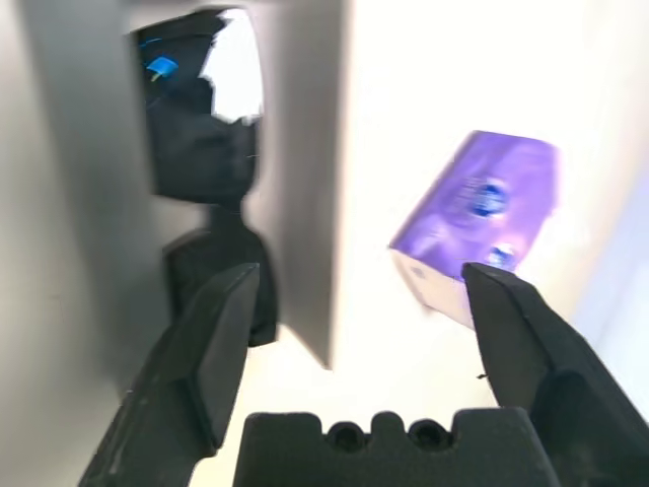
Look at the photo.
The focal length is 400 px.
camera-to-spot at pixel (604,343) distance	96.9 cm
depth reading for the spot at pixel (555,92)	38.8 cm
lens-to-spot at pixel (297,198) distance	17.4 cm
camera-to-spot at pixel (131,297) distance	15.5 cm
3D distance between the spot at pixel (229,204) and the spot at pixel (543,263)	54.7 cm
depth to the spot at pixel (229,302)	9.8 cm
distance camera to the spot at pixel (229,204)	15.5 cm
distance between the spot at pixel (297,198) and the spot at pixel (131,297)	7.8 cm
